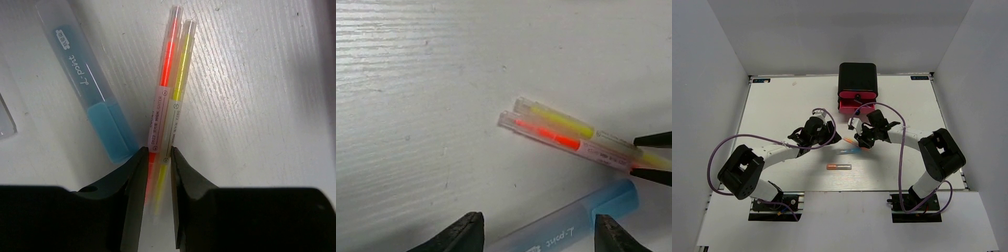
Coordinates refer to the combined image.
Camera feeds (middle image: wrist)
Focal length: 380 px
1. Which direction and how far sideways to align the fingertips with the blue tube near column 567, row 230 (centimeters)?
right: 1.5 centimeters
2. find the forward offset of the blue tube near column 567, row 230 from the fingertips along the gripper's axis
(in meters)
0.039 meters
